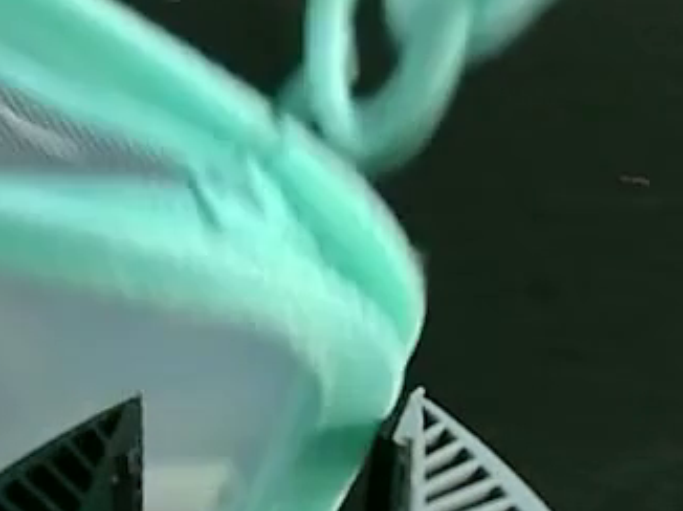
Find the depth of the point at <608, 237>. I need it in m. 0.426 metres
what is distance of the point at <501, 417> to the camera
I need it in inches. 14.2 inches
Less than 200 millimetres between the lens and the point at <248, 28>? no
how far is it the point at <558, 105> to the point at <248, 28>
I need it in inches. 5.9 inches
